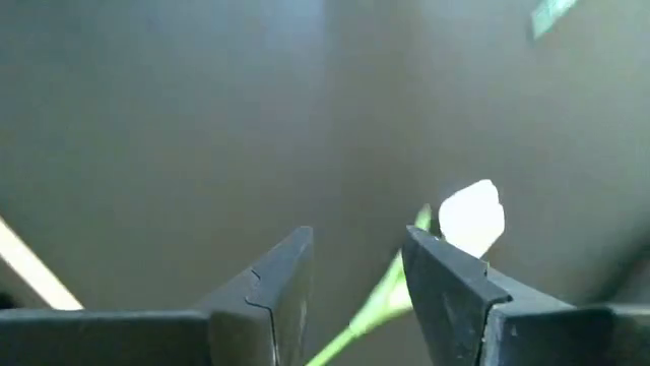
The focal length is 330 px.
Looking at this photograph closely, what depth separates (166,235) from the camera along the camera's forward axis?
267 millimetres

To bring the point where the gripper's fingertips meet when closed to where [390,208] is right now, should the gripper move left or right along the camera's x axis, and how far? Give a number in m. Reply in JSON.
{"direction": "right", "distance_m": 0.034}

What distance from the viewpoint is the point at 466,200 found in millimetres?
236

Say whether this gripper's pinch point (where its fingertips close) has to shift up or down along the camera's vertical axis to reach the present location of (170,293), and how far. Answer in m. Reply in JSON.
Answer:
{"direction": "down", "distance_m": 0.071}

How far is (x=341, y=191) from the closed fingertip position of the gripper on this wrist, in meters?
0.141

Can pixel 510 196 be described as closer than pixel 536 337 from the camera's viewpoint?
No

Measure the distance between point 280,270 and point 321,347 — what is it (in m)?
0.212

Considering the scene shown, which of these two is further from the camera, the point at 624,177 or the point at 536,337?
the point at 624,177

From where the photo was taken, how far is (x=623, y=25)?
8.90 inches

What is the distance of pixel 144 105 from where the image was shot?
0.873ft

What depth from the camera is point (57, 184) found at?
0.277 metres

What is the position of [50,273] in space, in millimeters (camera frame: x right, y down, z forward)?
(-241, 77, 280)

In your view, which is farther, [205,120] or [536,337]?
[205,120]

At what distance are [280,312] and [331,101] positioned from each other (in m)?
0.206

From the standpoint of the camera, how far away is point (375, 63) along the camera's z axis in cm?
24.5

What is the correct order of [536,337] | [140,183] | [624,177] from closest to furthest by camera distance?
1. [536,337]
2. [624,177]
3. [140,183]

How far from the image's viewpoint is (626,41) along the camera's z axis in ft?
0.741

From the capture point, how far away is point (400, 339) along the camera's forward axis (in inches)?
9.74

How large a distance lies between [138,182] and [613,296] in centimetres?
36.8

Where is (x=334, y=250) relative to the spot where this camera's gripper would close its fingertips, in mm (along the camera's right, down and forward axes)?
(-7, 32, 142)

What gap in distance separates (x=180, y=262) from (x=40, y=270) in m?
0.130

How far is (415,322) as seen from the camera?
246mm

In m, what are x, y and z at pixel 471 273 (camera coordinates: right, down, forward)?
(0.030, 0.019, 0.071)

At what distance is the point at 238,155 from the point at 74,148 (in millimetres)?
144

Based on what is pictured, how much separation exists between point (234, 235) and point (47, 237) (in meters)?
0.168

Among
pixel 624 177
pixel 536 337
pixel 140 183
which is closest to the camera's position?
pixel 536 337

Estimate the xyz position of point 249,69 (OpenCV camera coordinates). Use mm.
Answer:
(-63, -89, 256)
